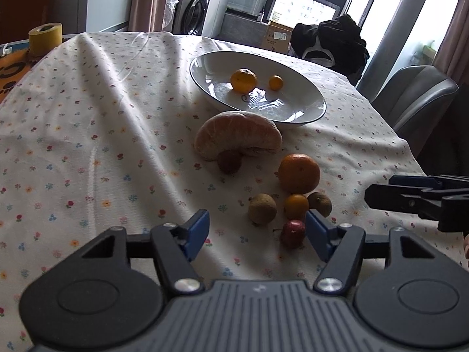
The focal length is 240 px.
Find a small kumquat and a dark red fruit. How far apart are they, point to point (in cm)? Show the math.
Small kumquat: pixel (296, 206), depth ≈ 22.2 cm
Dark red fruit: pixel (229, 162), depth ≈ 24.1 cm
Gap across the image ≈ 7.6 cm
Depth gap = 24.1 - 22.2 = 1.9 cm
Total distance = √(gap across the image² + depth gap²) = √(7.6² + 1.9²) = 7.8 cm
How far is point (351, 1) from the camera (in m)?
2.147
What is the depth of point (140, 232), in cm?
17.4
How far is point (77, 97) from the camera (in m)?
0.259
